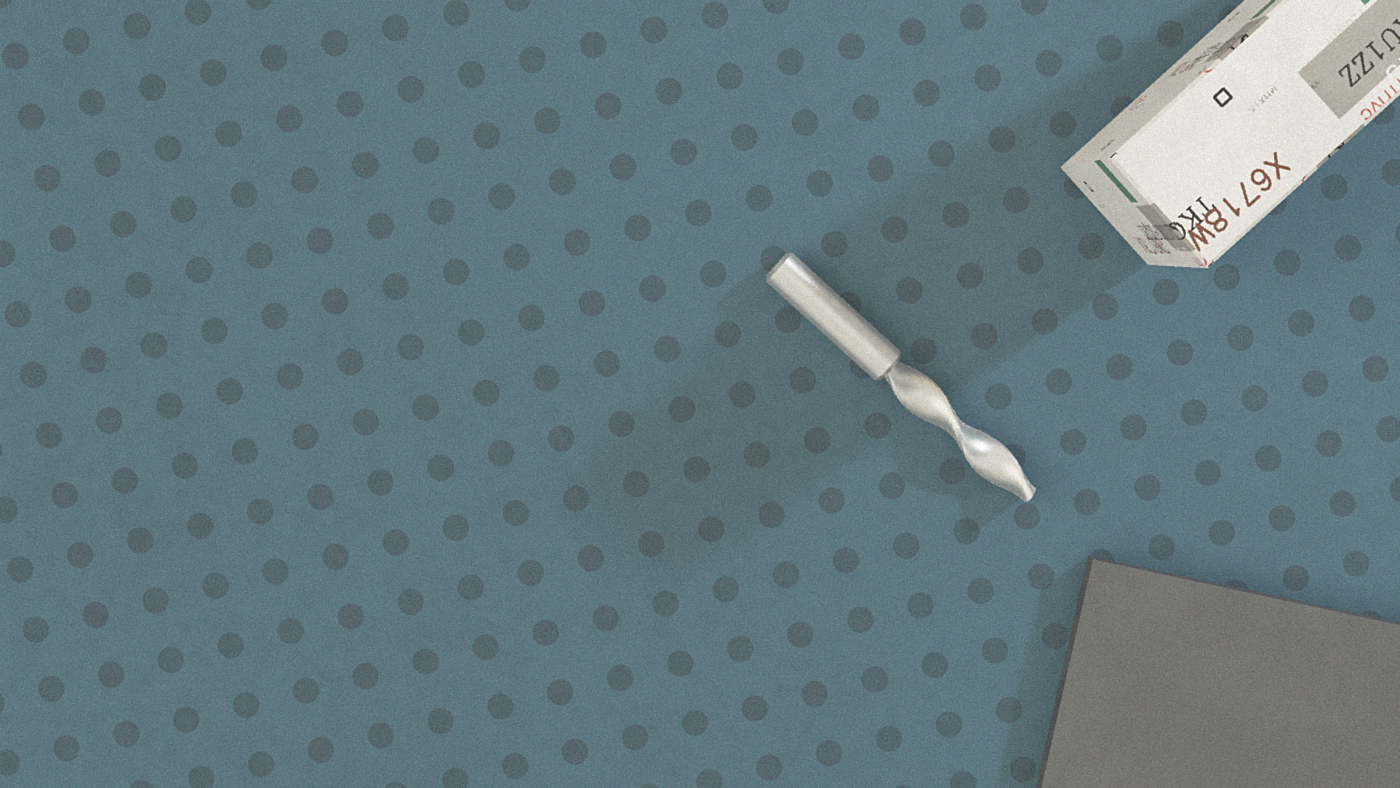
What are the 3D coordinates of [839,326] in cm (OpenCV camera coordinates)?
(3.1, -1.5, 58.0)

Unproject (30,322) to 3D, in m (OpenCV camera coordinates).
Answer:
(-0.153, -0.016, 0.588)

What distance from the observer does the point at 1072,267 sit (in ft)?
1.928

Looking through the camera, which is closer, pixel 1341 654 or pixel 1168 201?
pixel 1168 201

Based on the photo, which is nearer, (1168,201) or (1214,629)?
(1168,201)

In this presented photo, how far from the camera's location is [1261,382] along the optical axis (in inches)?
23.20

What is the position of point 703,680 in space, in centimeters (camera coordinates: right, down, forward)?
(0.1, 6.6, 59.3)

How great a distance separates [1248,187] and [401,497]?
0.668 ft

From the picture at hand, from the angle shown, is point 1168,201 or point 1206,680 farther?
point 1206,680

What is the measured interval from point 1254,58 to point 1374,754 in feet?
0.560

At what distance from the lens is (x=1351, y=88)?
1.693 feet

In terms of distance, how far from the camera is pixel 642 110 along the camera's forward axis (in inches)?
23.04

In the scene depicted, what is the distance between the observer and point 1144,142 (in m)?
0.517

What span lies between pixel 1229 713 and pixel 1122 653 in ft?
0.092

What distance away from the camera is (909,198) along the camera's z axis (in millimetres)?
587

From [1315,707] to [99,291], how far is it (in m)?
0.293

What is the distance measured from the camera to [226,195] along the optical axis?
586mm

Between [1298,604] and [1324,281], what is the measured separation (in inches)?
2.90

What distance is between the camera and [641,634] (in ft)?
1.944

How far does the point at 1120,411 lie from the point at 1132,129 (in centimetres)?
8.4

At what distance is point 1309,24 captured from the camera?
0.515 metres
